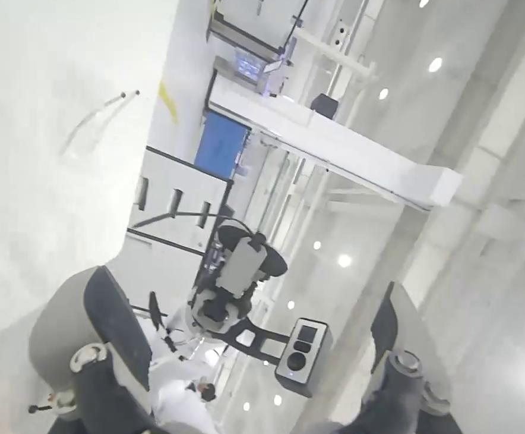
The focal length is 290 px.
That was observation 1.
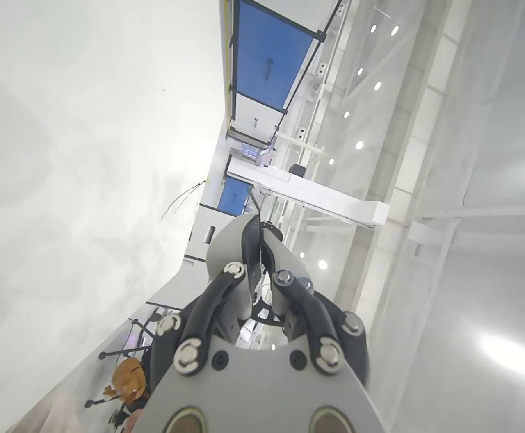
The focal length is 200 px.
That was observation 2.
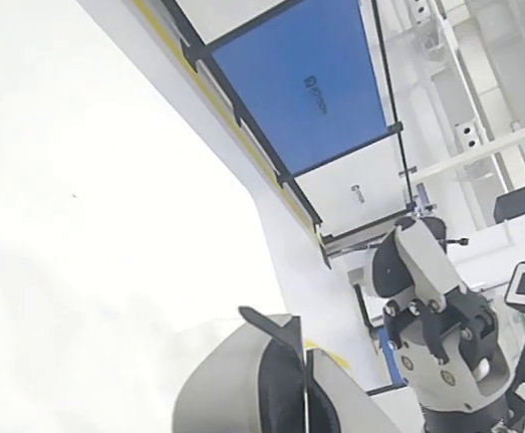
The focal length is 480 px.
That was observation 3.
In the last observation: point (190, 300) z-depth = 0.445m.
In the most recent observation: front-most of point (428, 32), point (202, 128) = Point (202, 128).
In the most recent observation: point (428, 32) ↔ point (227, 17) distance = 4.357m.
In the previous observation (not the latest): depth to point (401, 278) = 3.495m.
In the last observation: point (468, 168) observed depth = 5.453m.
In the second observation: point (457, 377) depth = 2.333m.
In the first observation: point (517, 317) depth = 2.983m.
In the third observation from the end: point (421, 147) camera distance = 4.302m.
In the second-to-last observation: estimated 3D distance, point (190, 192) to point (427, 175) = 4.708m.
